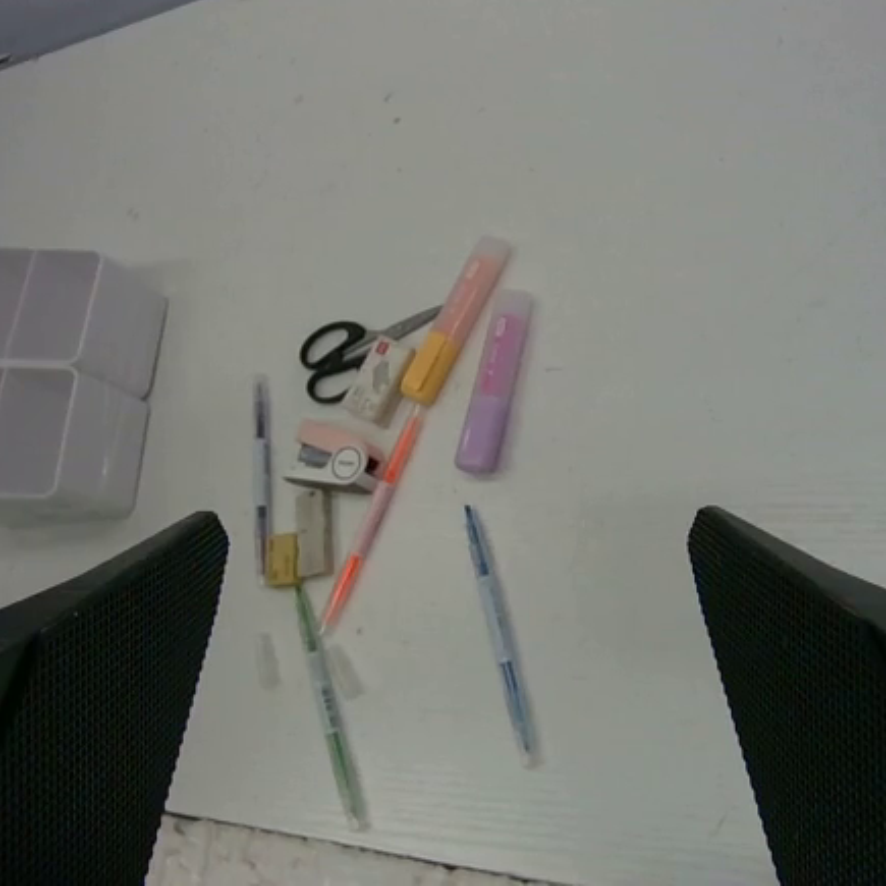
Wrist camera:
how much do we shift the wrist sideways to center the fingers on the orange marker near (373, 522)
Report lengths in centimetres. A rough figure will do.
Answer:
left by 5
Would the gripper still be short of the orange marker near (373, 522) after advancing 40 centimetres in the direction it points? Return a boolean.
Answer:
False
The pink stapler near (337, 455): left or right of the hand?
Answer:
left
